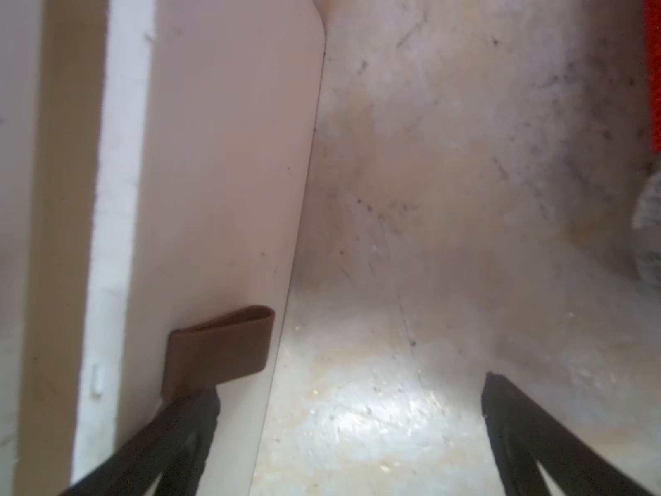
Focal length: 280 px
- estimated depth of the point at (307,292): 136 mm
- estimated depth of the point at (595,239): 93 mm
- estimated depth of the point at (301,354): 139 mm
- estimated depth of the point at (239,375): 95 mm
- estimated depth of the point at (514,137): 100 mm
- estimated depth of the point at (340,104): 125 mm
